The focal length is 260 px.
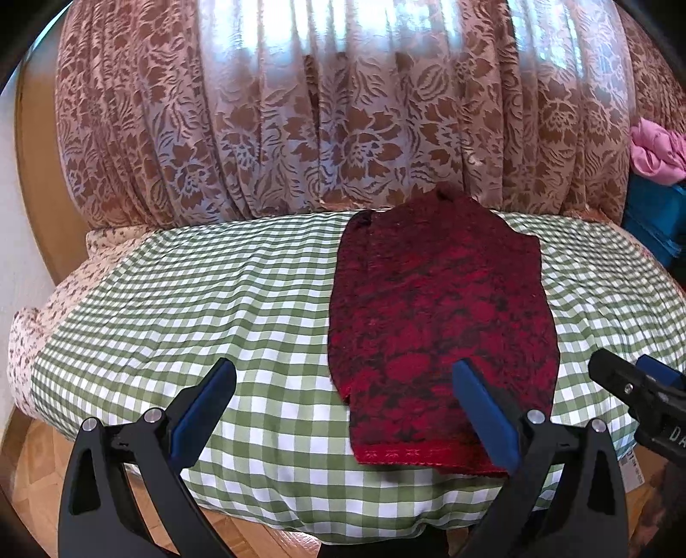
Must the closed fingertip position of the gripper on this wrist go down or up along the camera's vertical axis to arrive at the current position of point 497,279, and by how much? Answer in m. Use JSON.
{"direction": "up", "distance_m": 0.044}

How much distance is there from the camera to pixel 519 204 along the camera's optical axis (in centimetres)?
58.9

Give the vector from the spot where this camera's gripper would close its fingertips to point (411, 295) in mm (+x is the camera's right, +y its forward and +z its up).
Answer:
(55, 74, 30)

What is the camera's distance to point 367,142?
0.524 metres

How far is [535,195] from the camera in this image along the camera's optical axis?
1.860 ft

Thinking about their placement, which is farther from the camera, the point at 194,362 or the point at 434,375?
the point at 194,362

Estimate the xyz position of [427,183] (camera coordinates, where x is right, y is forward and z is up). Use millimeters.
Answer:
(212, 598, 266)

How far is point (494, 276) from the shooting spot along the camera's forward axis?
0.655ft

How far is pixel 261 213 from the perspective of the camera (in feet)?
2.086

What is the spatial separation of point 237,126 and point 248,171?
0.114 m

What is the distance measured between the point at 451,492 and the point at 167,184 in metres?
0.799

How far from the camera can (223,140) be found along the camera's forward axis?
1.551ft

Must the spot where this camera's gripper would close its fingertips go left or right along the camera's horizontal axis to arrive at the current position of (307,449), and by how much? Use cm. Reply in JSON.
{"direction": "left", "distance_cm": 2.8}

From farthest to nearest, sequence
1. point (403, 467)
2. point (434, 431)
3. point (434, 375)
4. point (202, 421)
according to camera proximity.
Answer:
point (403, 467) > point (434, 375) > point (434, 431) > point (202, 421)

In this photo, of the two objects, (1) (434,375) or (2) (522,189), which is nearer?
(1) (434,375)

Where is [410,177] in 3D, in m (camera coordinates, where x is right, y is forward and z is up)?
(0.165, 0.588, 0.272)

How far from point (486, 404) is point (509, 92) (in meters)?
0.625

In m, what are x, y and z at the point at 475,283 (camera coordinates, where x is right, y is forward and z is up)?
(0.095, 0.172, 0.004)

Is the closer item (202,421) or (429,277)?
(202,421)

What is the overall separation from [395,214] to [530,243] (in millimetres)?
231

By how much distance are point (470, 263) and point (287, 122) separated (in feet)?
1.558

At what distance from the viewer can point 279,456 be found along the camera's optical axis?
18.2 cm

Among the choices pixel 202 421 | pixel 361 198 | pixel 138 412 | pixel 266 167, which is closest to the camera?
pixel 202 421

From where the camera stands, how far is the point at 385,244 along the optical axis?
35.4cm

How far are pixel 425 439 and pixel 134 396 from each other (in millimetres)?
293

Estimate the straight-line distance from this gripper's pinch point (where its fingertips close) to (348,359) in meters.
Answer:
0.079

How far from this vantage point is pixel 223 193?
589 millimetres
